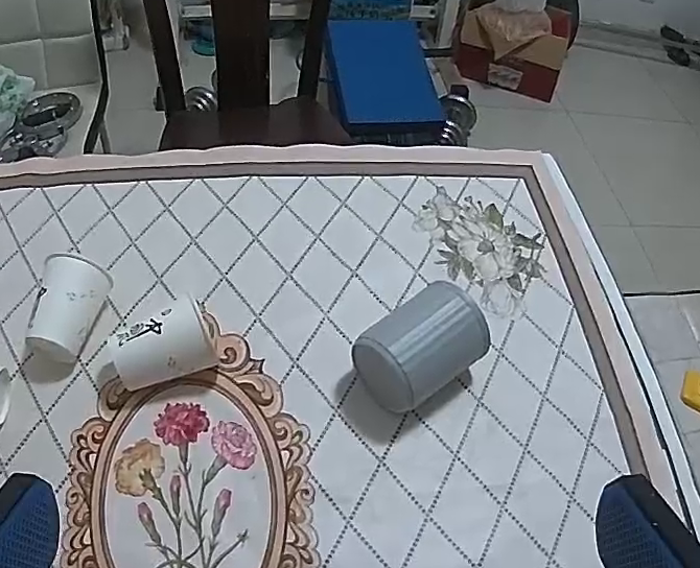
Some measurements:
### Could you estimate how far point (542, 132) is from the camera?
I'd estimate 210.4 cm.

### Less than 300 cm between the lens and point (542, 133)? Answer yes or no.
yes

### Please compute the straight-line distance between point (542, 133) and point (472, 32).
Estimated: 43.0 cm.

